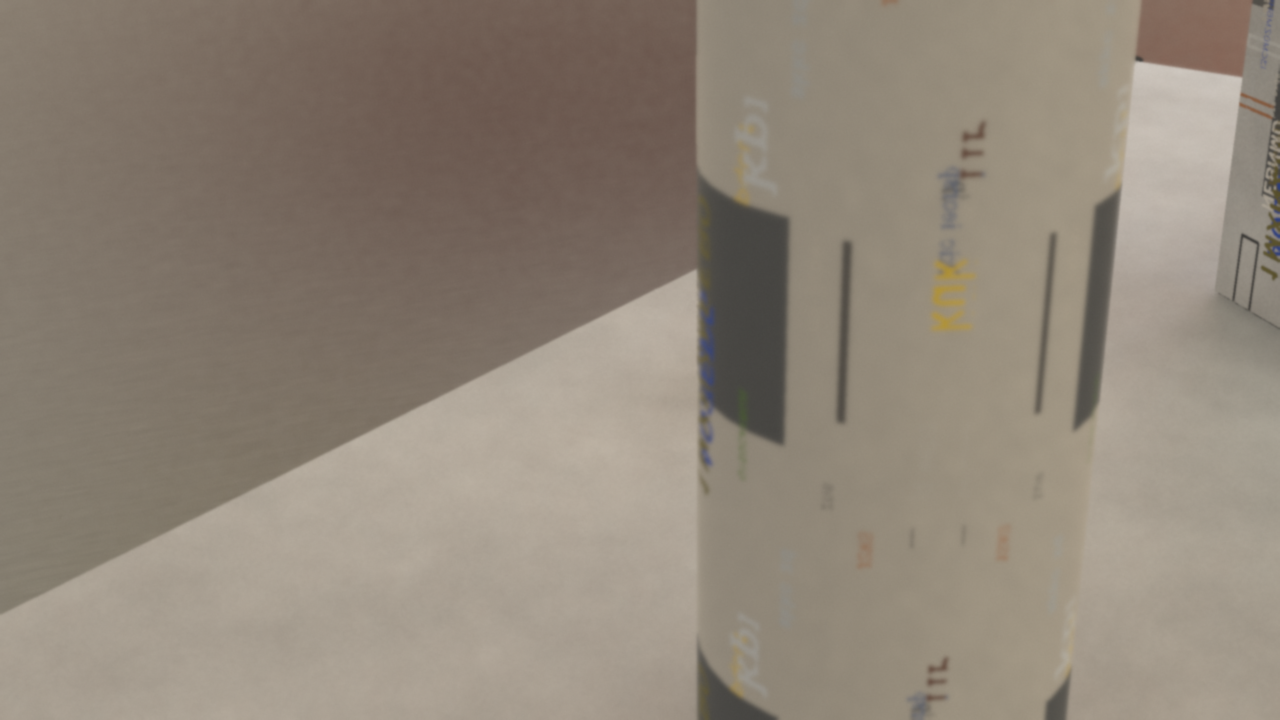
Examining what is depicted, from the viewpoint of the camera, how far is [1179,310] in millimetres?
436

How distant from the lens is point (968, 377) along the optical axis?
0.205 meters

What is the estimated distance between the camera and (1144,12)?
302.6cm

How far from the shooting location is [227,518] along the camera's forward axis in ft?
1.134

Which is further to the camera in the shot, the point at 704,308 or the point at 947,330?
the point at 704,308

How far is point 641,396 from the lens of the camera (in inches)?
15.53

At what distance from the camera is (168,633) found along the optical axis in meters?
0.308

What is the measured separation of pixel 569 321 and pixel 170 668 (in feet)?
4.951

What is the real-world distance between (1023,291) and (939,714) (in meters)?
0.058

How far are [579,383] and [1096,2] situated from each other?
0.223 m

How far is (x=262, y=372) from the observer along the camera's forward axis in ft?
5.573

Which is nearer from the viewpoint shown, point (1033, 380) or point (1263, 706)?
point (1033, 380)

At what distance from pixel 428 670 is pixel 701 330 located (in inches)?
3.97

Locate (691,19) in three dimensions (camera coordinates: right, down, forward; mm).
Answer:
(89, -590, 3025)

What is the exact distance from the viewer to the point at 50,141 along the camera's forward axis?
2.414m

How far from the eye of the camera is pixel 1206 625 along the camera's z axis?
1.003 feet

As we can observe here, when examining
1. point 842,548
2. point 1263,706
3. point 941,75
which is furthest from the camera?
point 1263,706

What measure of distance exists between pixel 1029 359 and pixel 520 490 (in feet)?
0.545

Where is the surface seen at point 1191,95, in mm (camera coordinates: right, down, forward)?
(194, -93, 613)

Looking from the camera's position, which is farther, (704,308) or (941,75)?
(704,308)

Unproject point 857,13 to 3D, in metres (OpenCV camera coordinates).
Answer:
(0.024, -0.037, 0.189)

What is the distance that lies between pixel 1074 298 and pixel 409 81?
2537mm

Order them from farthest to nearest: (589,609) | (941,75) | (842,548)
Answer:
(589,609)
(842,548)
(941,75)
